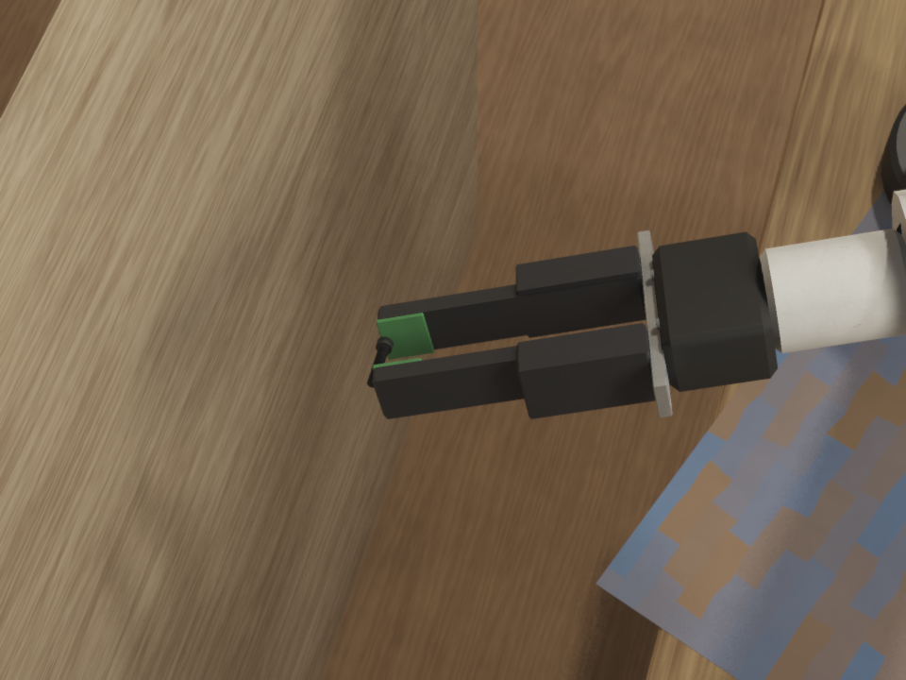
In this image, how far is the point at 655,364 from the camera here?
0.747m

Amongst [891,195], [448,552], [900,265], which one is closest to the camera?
[900,265]

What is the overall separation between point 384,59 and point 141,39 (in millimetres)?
497

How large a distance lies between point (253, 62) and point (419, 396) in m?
0.279

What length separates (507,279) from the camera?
6.251 ft

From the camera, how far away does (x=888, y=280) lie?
0.744 metres

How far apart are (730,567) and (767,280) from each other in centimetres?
36.2

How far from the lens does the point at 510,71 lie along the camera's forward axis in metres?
2.037

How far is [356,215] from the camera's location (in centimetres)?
132.3

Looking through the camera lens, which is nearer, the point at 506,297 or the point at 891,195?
the point at 506,297

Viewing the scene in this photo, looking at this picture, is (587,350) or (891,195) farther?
(891,195)

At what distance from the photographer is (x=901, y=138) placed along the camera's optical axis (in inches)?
46.52

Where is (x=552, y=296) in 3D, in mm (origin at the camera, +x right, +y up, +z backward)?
(45, 20, -797)

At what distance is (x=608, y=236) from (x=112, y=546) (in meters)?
1.068

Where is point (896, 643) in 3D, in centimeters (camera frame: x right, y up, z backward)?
(26.7, -18.3, -105.1)

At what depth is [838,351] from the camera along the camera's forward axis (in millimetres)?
1145

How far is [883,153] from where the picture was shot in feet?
3.957
